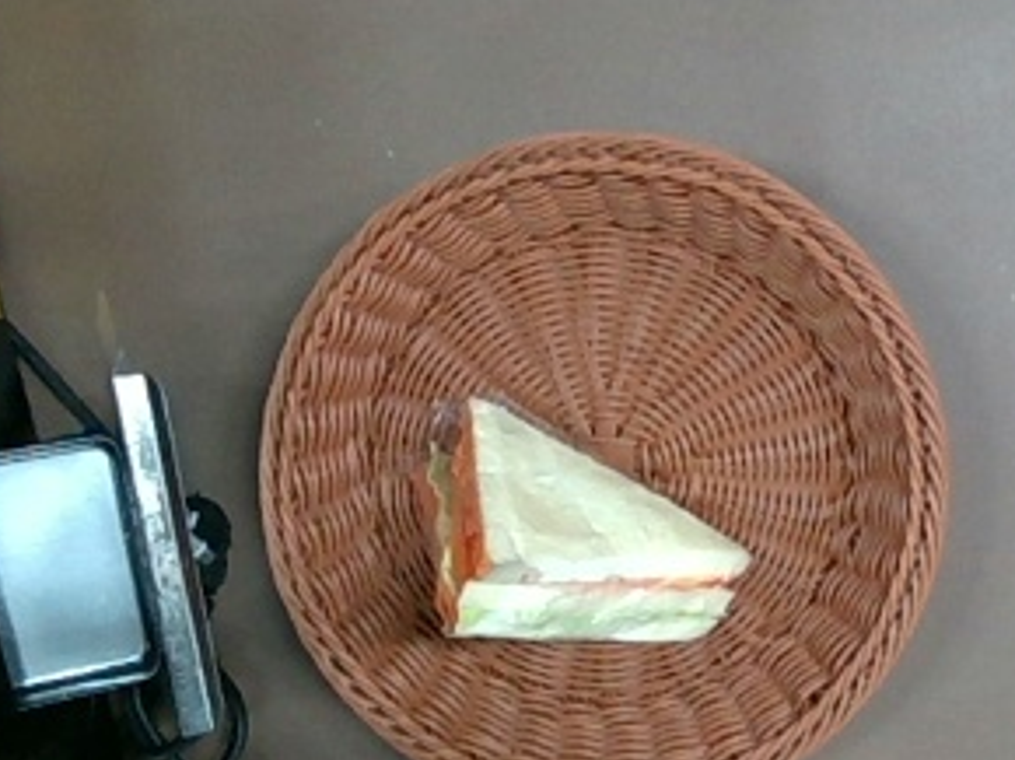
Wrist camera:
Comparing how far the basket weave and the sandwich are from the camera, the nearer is the sandwich.
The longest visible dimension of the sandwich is 5.1 inches.
